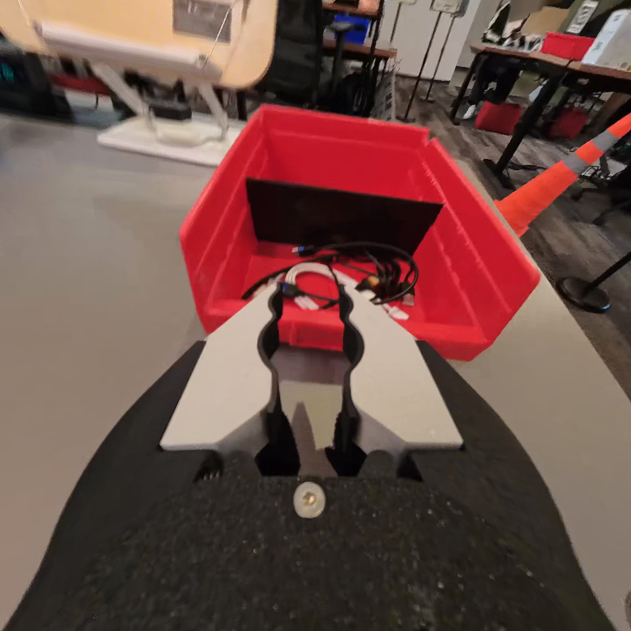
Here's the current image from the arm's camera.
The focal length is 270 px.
the spot at [491, 102] vs the spot at [331, 1] nearer:
The spot at [331, 1].
the spot at [0, 49] vs the spot at [608, 629] farther:
The spot at [0, 49].
nearer to lens (the spot at [184, 120] / the spot at [351, 53]):
The spot at [184, 120].
